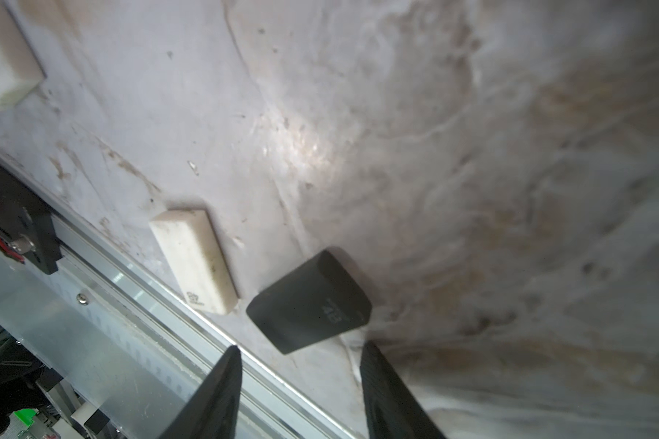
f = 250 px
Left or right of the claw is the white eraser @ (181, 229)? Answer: left
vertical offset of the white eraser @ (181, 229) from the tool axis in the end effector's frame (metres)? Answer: 0.042 up
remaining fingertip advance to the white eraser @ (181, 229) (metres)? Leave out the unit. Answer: 0.019
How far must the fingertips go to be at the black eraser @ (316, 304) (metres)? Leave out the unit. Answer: 0.028
